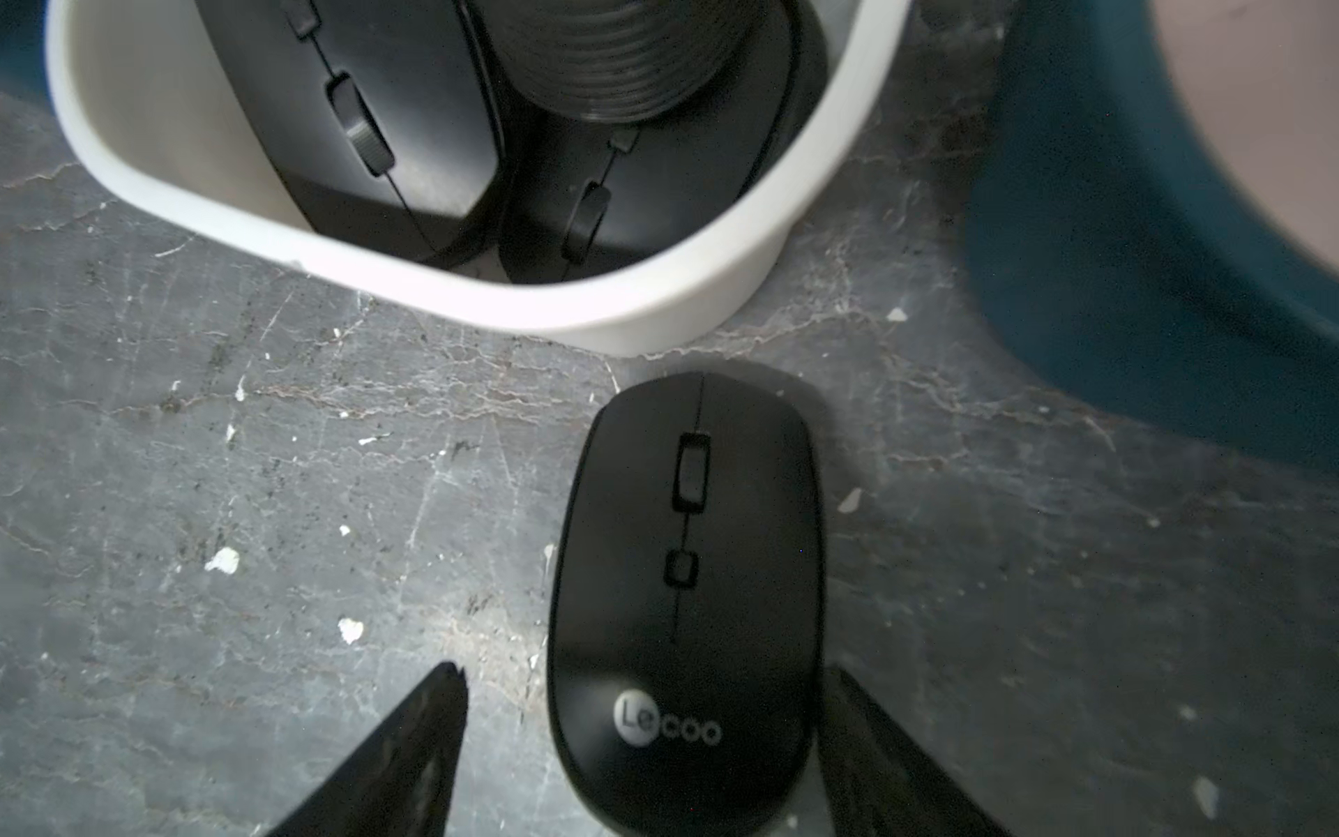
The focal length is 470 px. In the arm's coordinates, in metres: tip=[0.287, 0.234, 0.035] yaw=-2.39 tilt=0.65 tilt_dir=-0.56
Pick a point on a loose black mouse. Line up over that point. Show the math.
Loose black mouse: pixel (689, 580)
Spot straight below the gripper: (647, 686)
Error right in the image ~ 0.008 m
Error up in the image ~ 0.021 m
Image right, in the arm's axes = (cos(yaw), sin(yaw)) = (cos(-2.39), sin(-2.39)) = (-0.731, -0.683)
Image up, in the arm's axes = (-sin(yaw), cos(yaw)) = (0.683, -0.731)
Move = error right * image right + error up * image up = 0.008 * (-0.731, -0.683) + 0.021 * (0.683, -0.731) = (0.008, -0.021) m
Goal = tip + move = (0.287, 0.234) + (0.008, -0.021) = (0.295, 0.213) m
Length of the move = sqrt(0.008**2 + (-0.021)**2) = 0.022 m
Lined up already (within 0.02 m)? 0.022 >= 0.02, so no
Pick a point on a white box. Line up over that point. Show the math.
White box: pixel (507, 312)
Spot straight below the gripper: (647, 686)
Error right in the image ~ -0.012 m
Error up in the image ~ 0.059 m
Image right, in the arm's axes = (cos(yaw), sin(yaw)) = (cos(-2.39), sin(-2.39)) = (-0.731, -0.683)
Image up, in the arm's axes = (-sin(yaw), cos(yaw)) = (0.683, -0.731)
Move = error right * image right + error up * image up = -0.012 * (-0.731, -0.683) + 0.059 * (0.683, -0.731) = (0.049, -0.035) m
Goal = tip + move = (0.287, 0.234) + (0.049, -0.035) = (0.336, 0.199) m
Length of the move = sqrt(0.049**2 + (-0.035)**2) = 0.060 m
Lined up already (within 0.02 m)? 0.060 >= 0.02, so no
